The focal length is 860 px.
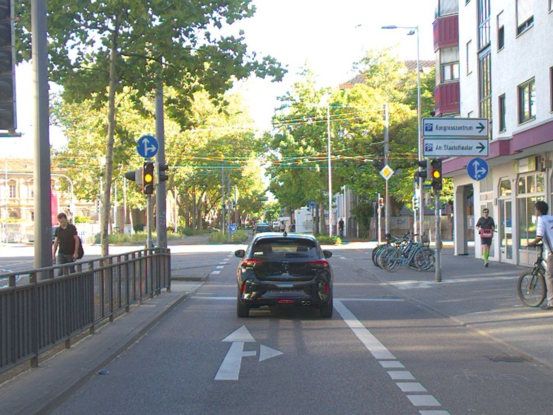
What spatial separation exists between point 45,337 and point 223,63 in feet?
28.7

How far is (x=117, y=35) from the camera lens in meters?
15.6

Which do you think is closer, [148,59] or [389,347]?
[389,347]

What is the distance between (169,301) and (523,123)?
51.6ft

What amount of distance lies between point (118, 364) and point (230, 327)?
158 inches

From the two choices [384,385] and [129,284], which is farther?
[129,284]

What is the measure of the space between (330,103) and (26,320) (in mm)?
59383

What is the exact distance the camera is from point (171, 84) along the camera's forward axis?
1655 cm

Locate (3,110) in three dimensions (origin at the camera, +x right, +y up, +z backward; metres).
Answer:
(-2.76, 0.93, -8.85)

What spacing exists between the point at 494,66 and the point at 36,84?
21998mm

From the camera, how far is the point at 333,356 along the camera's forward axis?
10.6m

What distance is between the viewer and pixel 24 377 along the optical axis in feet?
27.7

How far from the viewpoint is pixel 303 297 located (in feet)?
46.8

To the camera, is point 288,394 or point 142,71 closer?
point 288,394

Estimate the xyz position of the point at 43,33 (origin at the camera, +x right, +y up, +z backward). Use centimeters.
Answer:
(-343, 242, -1285)

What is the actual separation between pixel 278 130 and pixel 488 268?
40.9 meters

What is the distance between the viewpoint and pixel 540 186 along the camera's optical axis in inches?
1235

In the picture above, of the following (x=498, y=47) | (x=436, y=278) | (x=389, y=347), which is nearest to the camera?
(x=389, y=347)

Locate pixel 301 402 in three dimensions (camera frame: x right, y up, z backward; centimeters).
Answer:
(22, -167, -771)

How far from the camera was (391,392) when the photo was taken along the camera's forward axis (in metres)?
8.22

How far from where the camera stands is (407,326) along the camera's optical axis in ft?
45.7

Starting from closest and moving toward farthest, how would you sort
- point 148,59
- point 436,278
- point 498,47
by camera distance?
point 148,59 → point 436,278 → point 498,47

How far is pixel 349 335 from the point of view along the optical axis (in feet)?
41.8
